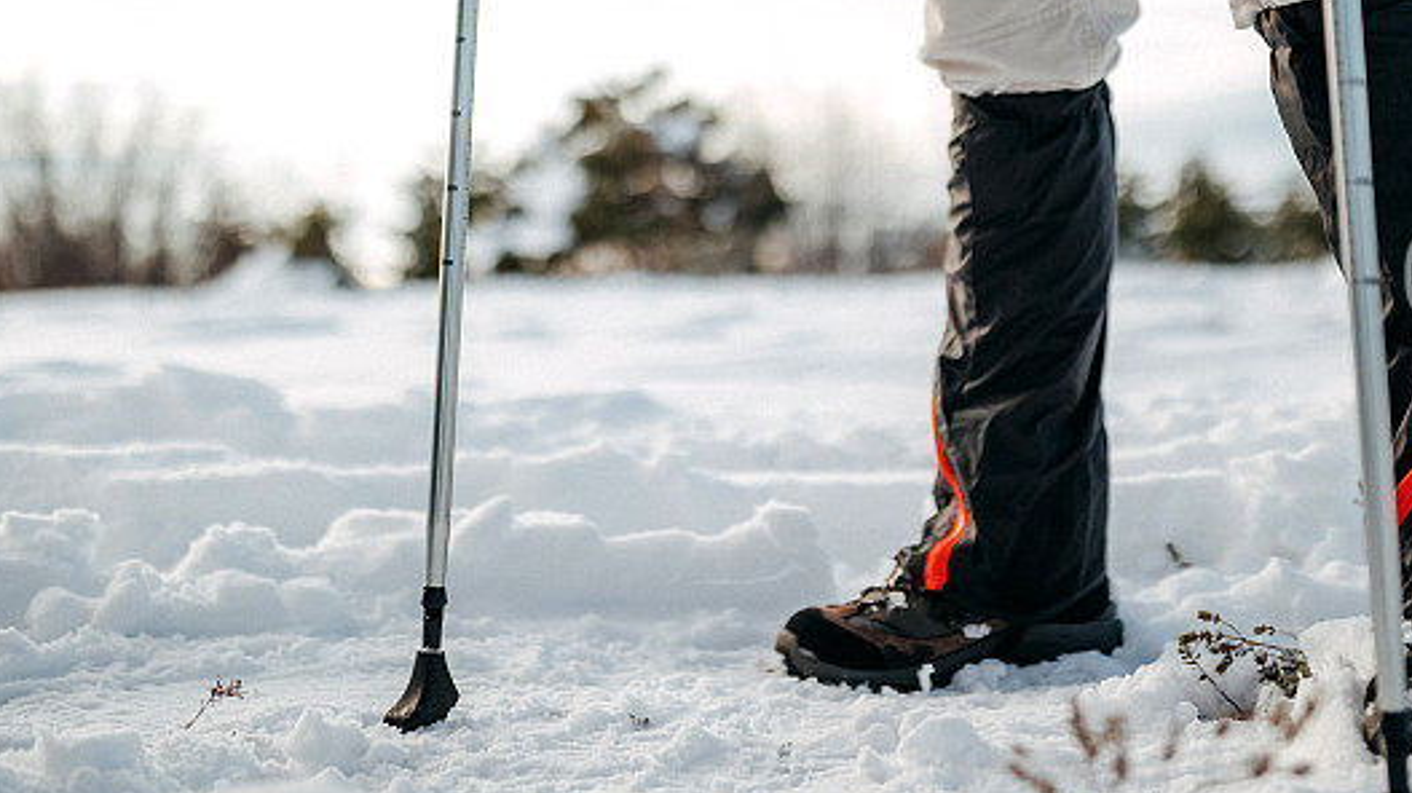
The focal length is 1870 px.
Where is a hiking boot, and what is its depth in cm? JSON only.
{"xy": [933, 638], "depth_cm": 157.0}
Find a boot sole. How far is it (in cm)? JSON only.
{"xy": [971, 655], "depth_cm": 157.3}
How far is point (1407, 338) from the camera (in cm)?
128.3
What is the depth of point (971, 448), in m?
1.623
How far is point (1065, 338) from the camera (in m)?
1.606
